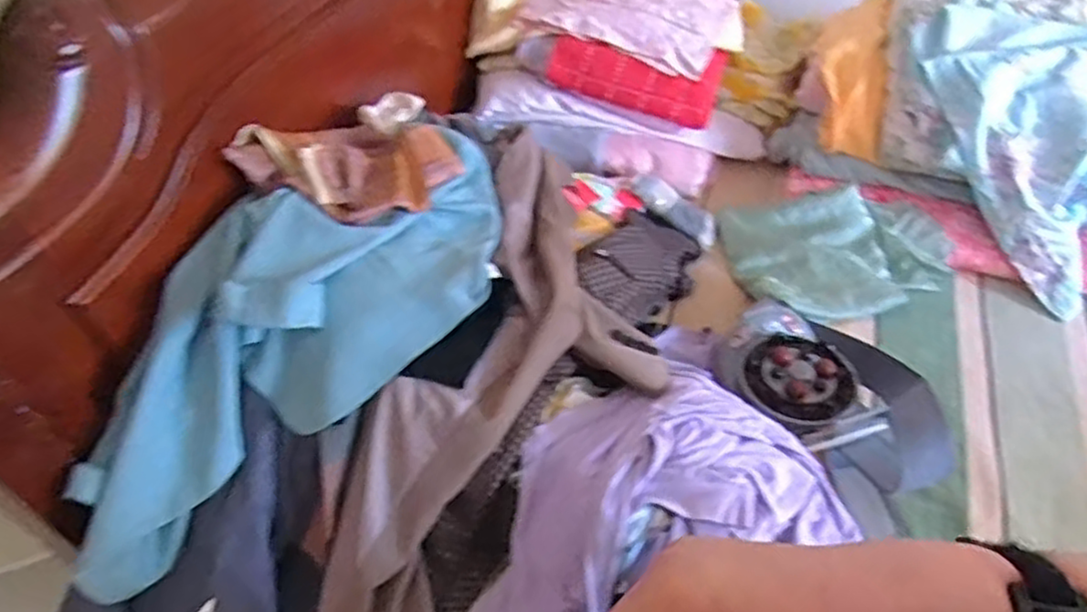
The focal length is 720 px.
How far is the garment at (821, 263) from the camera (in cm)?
126.7
